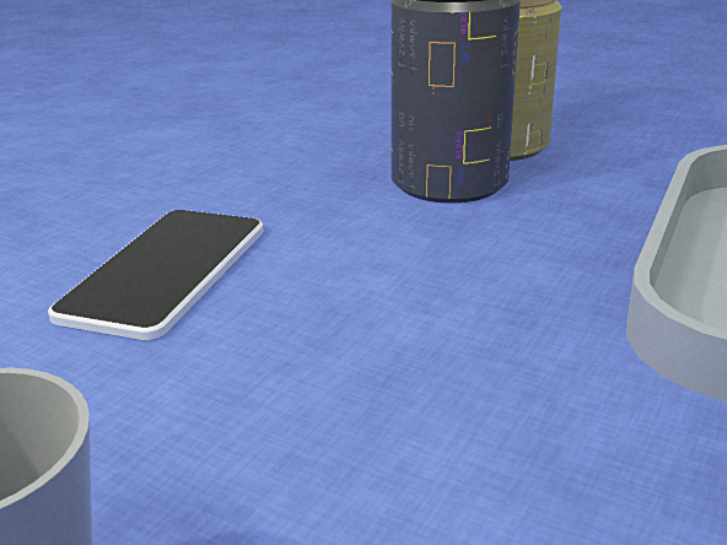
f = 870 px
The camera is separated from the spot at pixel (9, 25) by one hundred twenty-two centimetres.
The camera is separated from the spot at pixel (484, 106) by fifty-eight centimetres.
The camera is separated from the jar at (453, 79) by fifty-seven centimetres.
